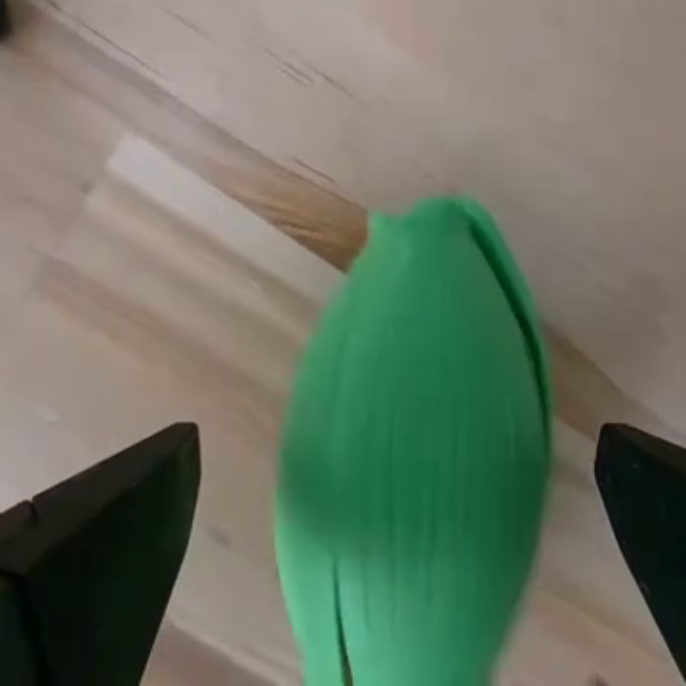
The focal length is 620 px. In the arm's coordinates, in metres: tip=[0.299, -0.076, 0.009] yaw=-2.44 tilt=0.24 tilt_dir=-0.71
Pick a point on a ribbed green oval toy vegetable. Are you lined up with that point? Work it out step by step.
Ribbed green oval toy vegetable: pixel (418, 425)
Going straight down, the gripper lands at: (413, 455)
Error right in the image ≈ 0.001 m
Error up in the image ≈ 0.007 m
Image right, in the arm's axes = (cos(yaw), sin(yaw)) = (cos(-2.44), sin(-2.44)) = (-0.764, -0.645)
Image up, in the arm's axes = (-sin(yaw), cos(yaw)) = (0.645, -0.764)
Move = error right × image right + error up × image up = 0.001 × (-0.764, -0.645) + 0.007 × (0.645, -0.764) = (0.004, -0.006) m
New position = tip + move = (0.299, -0.076) + (0.004, -0.006) = (0.303, -0.082) m
Distance to move = √(0.004² + (-0.006)²) = 0.007 m
Lined up (within 0.02 m)? 0.007 < 0.02, so yes
